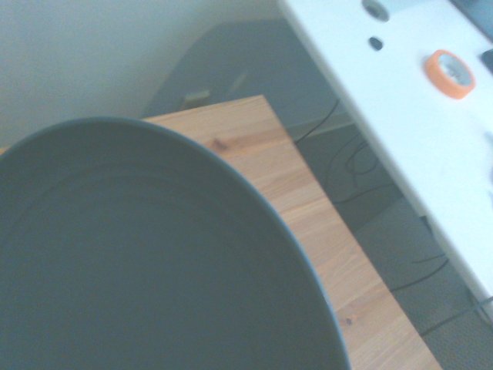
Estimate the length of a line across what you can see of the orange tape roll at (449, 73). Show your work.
Actual size ≈ 9.9 cm
Edge pixels: (431, 56), (468, 93)
Size in pixels = sqrt((468 - 431)^2 + (93 - 56)^2) = 52 px
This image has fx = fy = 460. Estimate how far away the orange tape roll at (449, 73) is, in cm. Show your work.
Distance from the camera = focal length * actual size / size in pixels = 460 * 9.9 / 52 = 87.6 cm
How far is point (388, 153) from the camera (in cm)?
74.0
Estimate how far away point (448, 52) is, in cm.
92.8
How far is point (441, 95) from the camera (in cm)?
88.6
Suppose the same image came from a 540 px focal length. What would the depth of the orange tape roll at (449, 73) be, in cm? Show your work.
Distance from the camera = focal length * actual size / size in pixels = 540 * 9.9 / 52 = 102.8 cm
